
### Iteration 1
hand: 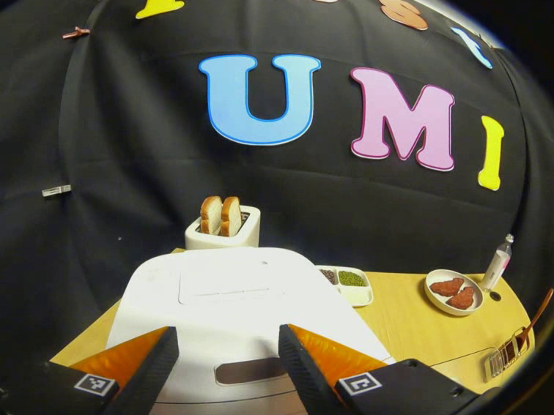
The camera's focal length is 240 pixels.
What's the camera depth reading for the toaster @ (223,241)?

16.3 inches

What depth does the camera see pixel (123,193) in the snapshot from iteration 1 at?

24.4 inches

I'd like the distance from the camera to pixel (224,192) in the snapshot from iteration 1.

25.1 inches


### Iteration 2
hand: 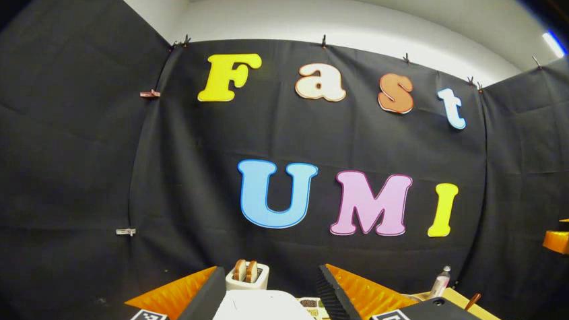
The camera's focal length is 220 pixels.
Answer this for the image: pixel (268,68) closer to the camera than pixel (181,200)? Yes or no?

No

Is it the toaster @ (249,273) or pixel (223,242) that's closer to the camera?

The toaster @ (249,273)

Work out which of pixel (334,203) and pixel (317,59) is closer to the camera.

Pixel (334,203)

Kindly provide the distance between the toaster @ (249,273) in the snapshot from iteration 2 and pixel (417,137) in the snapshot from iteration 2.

37.8 inches

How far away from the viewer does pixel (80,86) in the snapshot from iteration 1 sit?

18.8 inches

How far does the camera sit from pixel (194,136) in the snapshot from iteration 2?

36.6 inches

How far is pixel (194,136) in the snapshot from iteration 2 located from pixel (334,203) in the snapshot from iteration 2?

27.8 inches

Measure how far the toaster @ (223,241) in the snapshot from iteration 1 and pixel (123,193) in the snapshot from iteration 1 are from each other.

17.8 inches

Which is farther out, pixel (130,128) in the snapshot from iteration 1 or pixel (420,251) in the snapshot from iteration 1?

Pixel (420,251) in the snapshot from iteration 1

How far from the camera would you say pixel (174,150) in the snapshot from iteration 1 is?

23.5 inches

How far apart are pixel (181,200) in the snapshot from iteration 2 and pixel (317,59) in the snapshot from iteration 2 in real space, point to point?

40.5 inches

